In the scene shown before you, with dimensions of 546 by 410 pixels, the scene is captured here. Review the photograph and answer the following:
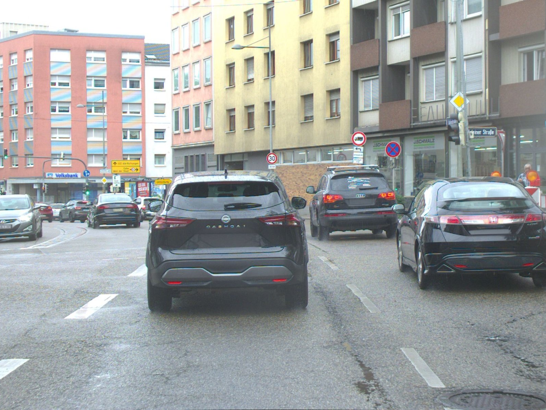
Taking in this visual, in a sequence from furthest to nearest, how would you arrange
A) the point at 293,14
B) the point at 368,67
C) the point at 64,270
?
the point at 293,14, the point at 368,67, the point at 64,270

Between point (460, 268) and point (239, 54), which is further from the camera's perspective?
point (239, 54)

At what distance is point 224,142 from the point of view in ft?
246

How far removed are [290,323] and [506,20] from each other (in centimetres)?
3364

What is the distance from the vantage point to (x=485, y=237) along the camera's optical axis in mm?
14174

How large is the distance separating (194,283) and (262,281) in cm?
72

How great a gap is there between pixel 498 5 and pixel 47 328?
113 ft

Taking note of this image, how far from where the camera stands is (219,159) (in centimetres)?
7695

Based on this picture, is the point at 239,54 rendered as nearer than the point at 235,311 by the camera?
No

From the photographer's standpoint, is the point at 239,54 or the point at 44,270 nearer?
the point at 44,270

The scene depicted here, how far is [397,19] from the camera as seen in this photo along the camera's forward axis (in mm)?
52083

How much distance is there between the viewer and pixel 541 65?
4387cm

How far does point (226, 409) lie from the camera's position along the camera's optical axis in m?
7.88

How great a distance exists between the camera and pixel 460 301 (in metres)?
14.1

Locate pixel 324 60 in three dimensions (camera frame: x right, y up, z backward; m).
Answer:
(2.59, 7.25, -59.27)

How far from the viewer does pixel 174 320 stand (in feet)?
40.6

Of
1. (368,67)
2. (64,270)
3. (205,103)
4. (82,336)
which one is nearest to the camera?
(82,336)

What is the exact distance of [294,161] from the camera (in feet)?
212

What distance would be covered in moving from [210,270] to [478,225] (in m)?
3.85

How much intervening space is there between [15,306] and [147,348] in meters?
4.30

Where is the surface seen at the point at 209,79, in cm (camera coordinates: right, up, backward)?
(-420, 825, -7759)

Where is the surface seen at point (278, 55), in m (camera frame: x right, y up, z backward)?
(0.35, 8.41, -66.08)

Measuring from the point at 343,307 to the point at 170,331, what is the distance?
8.35 ft
